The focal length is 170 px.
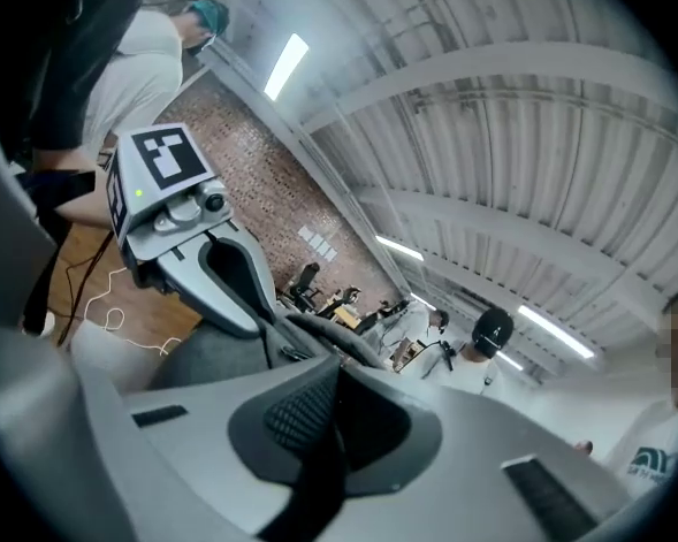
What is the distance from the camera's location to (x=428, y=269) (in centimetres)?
395.0

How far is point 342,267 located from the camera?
182.96 inches

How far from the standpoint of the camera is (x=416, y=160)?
1894 mm

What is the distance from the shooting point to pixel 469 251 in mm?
2512

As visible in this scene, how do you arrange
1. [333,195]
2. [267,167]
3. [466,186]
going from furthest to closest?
[333,195] > [267,167] > [466,186]

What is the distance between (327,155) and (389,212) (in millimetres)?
1704

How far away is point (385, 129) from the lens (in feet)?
5.85

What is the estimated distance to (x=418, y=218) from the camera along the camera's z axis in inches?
113.01

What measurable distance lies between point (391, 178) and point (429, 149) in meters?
0.98

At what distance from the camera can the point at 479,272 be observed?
8.826ft

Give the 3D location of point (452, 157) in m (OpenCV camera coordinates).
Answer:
(1.214, -1.230, 1.472)

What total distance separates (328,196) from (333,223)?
2.266ft

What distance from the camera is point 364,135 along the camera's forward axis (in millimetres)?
2096

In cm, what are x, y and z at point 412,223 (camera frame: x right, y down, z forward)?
(142.3, -91.9, 315.9)

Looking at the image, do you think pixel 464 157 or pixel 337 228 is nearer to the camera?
pixel 464 157

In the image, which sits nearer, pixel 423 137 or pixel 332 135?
pixel 423 137

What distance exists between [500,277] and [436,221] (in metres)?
1.48

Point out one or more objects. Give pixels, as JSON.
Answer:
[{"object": "thin black strip", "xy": [311, 487]}]
